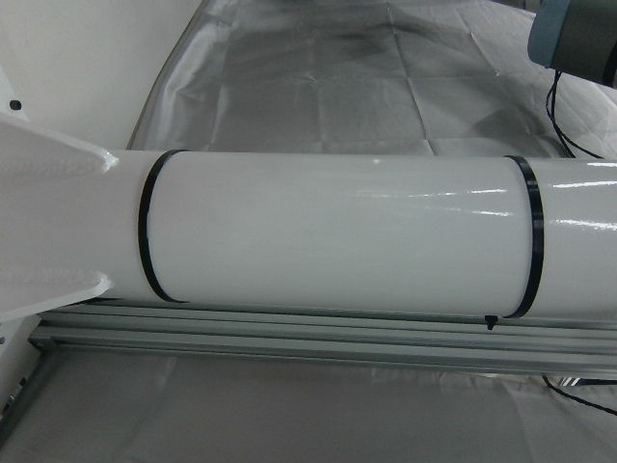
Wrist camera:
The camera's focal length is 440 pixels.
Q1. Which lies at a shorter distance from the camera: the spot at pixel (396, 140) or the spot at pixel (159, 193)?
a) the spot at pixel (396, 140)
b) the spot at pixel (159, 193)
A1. b

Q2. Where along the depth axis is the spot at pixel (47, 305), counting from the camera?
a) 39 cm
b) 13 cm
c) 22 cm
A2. c

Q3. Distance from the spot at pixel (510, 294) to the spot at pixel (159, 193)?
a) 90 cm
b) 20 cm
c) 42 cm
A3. b

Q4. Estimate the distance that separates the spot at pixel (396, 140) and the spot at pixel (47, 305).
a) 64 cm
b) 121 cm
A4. a

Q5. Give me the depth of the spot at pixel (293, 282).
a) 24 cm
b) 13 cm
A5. a

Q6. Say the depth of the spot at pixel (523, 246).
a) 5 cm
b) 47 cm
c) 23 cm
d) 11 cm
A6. c

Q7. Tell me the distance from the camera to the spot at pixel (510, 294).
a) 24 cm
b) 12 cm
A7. a

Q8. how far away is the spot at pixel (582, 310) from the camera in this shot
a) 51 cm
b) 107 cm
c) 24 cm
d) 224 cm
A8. c

